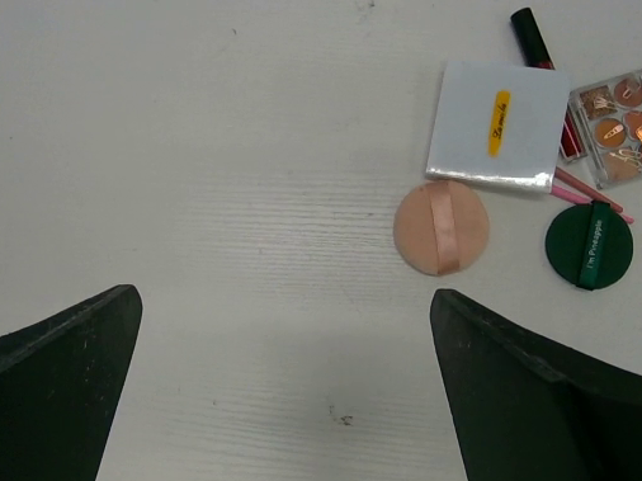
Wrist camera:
Sweeping the round peach compact at [442, 220] away from the palette at [640, 118] means moving it which way in the image, right or left?
Left.

Would shifting the palette at [640, 118] to the right, in the camera's view, reduce its clearance from the round peach compact at [442, 220]?
No.

